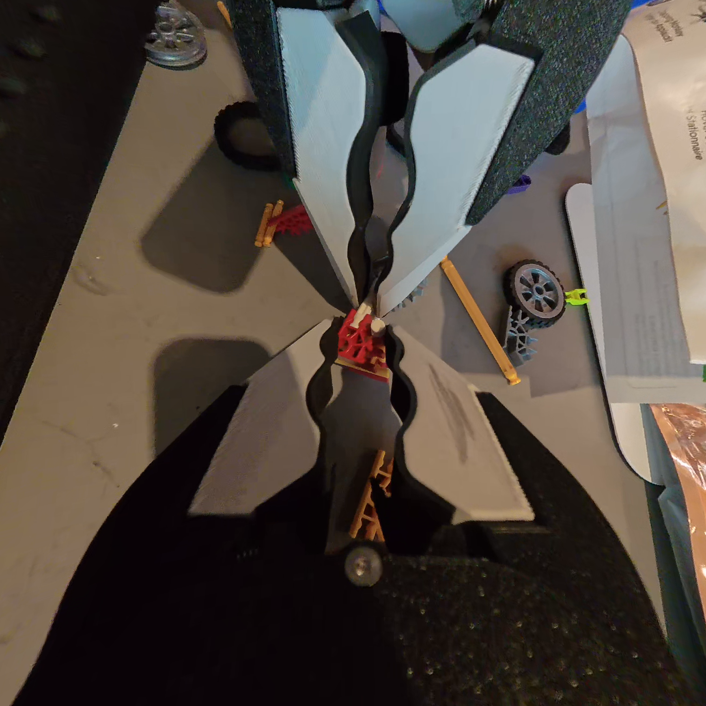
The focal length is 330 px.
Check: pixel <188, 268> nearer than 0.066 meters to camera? No.
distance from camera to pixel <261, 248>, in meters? 0.170 meters.
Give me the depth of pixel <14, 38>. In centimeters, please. 14.3 centimeters.
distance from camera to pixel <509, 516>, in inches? 2.4 inches.
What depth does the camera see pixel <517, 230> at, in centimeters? 22.5 centimeters.
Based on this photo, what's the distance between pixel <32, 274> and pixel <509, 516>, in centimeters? 17.5 centimeters.
